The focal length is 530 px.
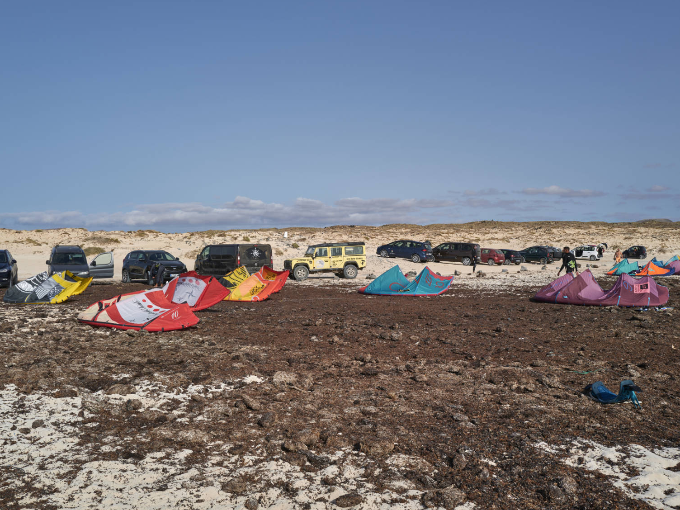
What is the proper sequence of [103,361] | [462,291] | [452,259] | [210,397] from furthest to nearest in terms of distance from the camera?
1. [452,259]
2. [462,291]
3. [103,361]
4. [210,397]

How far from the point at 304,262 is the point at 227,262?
4.63 m

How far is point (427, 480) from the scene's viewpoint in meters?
4.77

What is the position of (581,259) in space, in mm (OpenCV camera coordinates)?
(22007, 453, 48661)

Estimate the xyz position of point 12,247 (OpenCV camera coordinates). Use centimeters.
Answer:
(-2826, -59, 4599)

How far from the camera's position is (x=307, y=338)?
36.3 feet

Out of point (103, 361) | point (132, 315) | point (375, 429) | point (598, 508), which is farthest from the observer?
point (132, 315)

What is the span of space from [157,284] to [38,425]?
17.6 metres

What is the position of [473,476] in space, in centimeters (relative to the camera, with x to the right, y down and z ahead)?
(121, 202, 483)

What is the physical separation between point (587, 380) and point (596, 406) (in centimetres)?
130

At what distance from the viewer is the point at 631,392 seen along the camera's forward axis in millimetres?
6914

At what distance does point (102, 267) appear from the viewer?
25585 mm

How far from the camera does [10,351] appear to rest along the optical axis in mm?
9351

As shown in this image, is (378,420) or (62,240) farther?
(62,240)

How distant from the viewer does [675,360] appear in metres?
9.35

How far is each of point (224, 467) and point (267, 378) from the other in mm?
2909

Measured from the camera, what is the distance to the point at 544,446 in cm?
548

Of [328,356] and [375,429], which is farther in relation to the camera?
[328,356]

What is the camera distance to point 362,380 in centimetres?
794

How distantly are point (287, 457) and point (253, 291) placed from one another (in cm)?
1296

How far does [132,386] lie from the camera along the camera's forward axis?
7.24 m

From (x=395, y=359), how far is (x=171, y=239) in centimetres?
5311

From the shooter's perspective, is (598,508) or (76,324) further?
(76,324)
